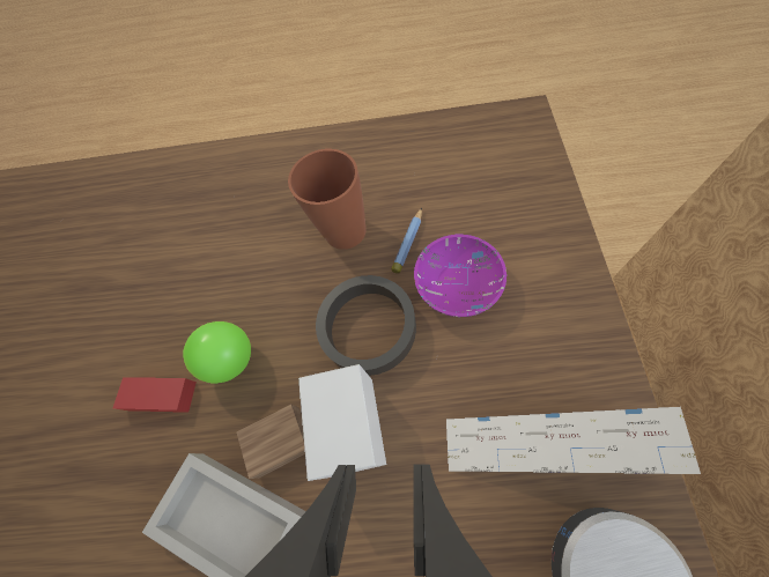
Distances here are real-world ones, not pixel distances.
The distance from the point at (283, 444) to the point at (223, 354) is 3.7 inches.
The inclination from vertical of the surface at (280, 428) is 90°.
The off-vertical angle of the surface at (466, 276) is 90°.
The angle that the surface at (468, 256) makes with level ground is 37°.
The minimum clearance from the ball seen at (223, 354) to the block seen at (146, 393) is 0.5 inches.
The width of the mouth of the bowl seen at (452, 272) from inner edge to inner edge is 3.3 inches.
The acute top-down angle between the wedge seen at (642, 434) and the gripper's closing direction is 0°.
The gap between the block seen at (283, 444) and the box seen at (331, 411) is 0.5 inches.
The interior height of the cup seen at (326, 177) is 3.5 inches.
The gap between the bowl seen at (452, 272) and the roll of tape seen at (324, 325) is 0.4 inches.
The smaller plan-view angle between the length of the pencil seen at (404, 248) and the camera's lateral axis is 68°.
